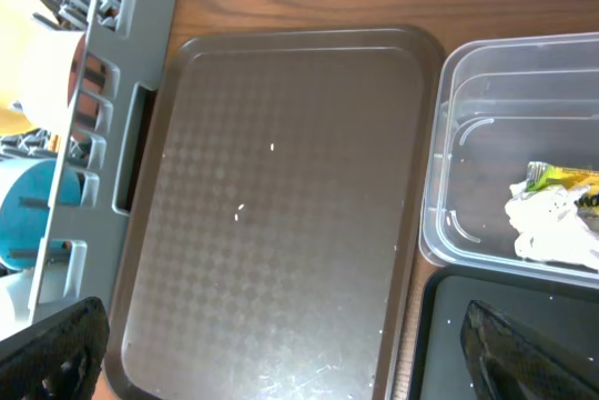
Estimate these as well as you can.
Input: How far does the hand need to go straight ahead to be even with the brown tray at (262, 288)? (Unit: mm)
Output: 205 mm
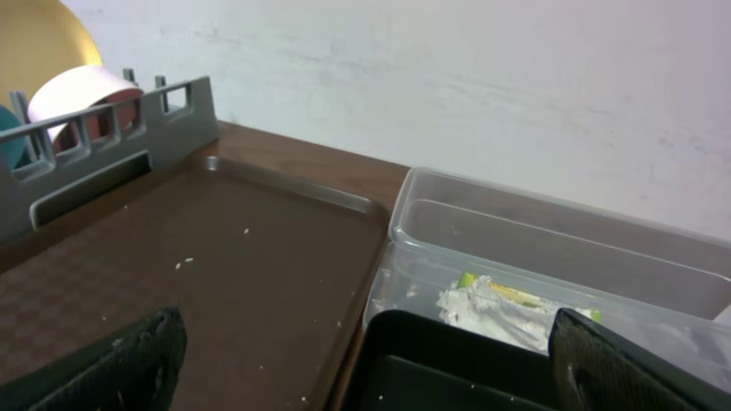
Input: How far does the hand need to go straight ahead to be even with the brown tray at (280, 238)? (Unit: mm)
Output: 271 mm
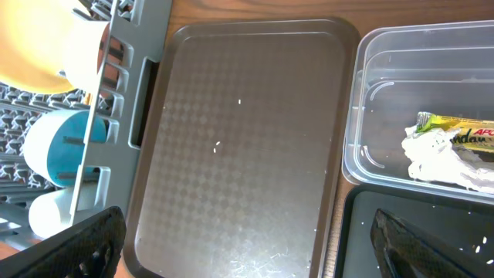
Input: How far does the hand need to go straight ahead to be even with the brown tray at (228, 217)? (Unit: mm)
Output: 194 mm
